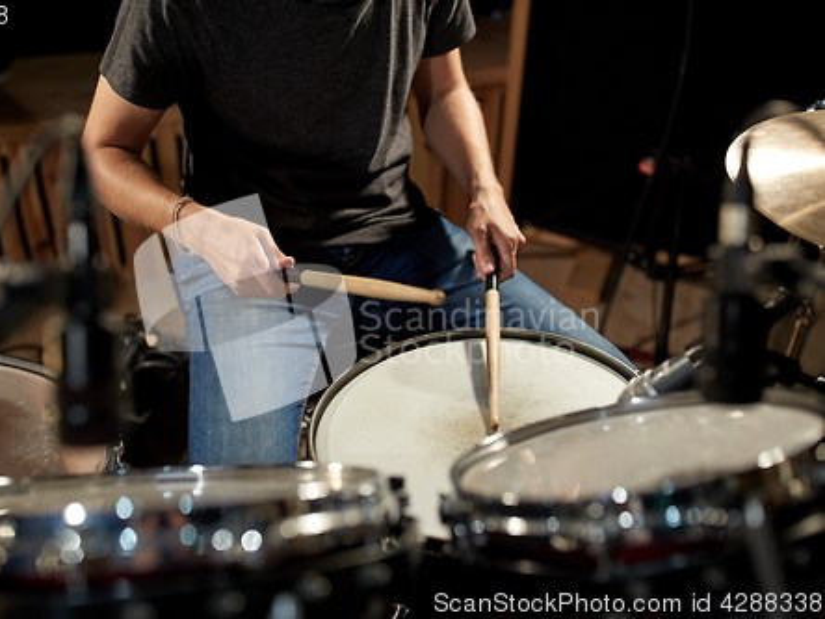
In the real world, how long is the microphone seen at x=88, y=329?
=> 20.3 centimeters
will need to grip the drumstick seen at x=493, y=350, how wide is it
=> 1.2 centimeters
length the snare drum seen at x=450, y=404 please
=> 33.9 centimeters
